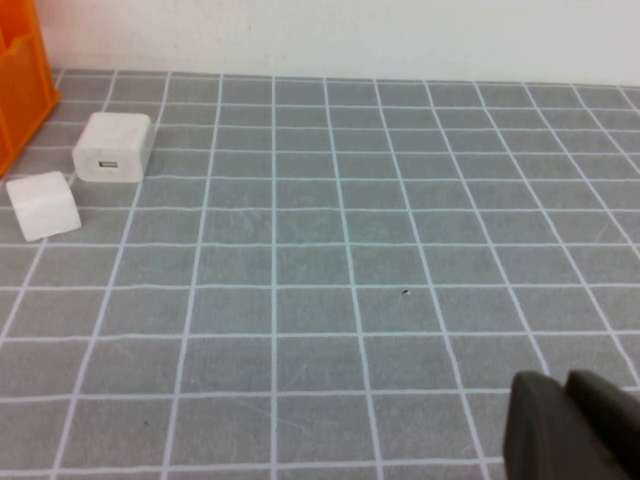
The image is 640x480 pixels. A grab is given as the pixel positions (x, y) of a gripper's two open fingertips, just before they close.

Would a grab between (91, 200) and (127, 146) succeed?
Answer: No

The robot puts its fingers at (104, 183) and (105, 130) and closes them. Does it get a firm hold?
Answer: Yes

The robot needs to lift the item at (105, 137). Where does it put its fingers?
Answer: [[60, 148], [175, 169]]

